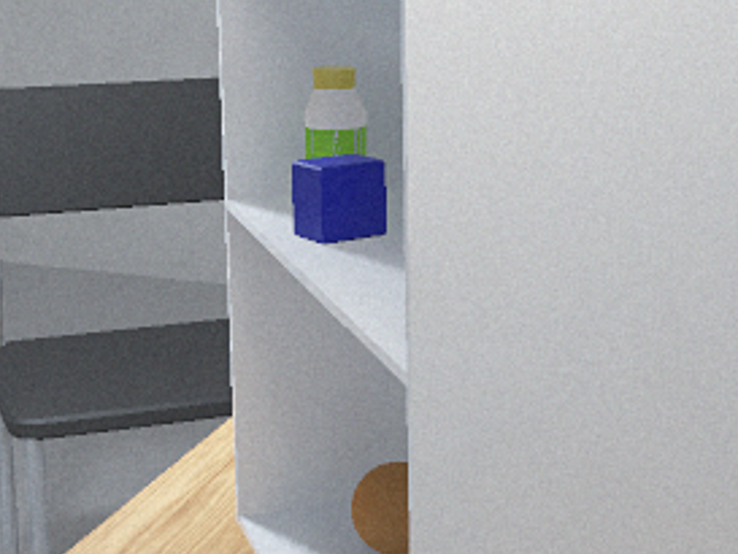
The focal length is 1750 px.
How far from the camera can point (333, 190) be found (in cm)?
113.3

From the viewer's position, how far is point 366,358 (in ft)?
4.426

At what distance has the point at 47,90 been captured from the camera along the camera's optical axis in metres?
2.672

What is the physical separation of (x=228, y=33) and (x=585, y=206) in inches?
19.12

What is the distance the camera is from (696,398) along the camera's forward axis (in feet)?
2.918

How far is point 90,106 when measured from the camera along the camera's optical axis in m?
2.697

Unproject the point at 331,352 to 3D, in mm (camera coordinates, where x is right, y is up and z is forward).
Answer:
(-28, -57, 1341)

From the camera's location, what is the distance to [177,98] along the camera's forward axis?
2.736 metres

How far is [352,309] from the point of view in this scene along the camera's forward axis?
976 millimetres

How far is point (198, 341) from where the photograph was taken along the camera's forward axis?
2.722m

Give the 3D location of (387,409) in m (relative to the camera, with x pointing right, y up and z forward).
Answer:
(0.015, -0.102, 1.363)

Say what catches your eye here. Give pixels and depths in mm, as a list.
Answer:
- block (339, 198): 1137 mm
